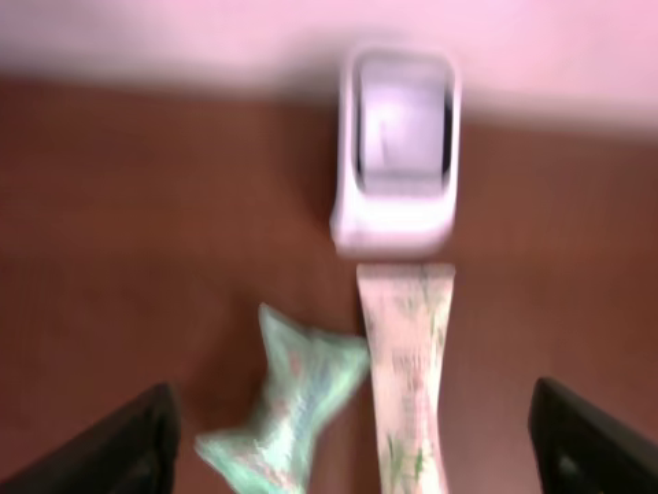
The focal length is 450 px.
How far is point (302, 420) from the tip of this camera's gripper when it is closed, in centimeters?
21.4

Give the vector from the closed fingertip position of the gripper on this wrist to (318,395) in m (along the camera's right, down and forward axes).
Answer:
(-0.012, 0.067, 0.207)

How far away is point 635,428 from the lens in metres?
0.38

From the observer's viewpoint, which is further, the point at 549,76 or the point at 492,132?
the point at 492,132

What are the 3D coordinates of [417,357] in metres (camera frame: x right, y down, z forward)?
(0.066, 0.082, 0.326)

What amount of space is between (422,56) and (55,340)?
34.6 cm

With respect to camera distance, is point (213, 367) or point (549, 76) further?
point (549, 76)

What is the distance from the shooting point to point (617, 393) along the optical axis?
38.4 centimetres

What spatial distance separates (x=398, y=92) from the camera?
1.050 feet

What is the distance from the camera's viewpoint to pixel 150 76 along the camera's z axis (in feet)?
1.26

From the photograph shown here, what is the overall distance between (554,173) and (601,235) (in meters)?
0.08

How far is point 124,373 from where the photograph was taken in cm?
32.9

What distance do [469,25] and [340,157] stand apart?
13.8 centimetres

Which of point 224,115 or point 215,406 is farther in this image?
point 224,115

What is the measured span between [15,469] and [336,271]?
25.8 centimetres

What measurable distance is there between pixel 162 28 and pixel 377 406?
32.1 cm

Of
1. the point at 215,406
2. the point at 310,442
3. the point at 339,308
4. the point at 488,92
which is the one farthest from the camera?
the point at 488,92

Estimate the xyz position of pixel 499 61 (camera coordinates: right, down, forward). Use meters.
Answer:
(0.143, -0.155, 0.362)

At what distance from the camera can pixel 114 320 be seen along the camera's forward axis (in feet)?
1.10

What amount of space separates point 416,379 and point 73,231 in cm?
27.9

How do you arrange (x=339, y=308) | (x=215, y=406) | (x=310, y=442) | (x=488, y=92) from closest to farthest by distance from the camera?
(x=310, y=442), (x=215, y=406), (x=339, y=308), (x=488, y=92)

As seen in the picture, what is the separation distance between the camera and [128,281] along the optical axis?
1.131ft

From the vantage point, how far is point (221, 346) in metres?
0.34

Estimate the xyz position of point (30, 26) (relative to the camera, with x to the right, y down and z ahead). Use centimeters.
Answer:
(-21.1, -15.6, 32.8)

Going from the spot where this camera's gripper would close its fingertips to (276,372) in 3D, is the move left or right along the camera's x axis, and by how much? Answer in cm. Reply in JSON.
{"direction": "left", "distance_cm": 4.0}

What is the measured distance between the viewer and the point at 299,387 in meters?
0.29

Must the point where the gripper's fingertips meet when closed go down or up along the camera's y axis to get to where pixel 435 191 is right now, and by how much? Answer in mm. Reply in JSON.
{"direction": "up", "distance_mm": 76}
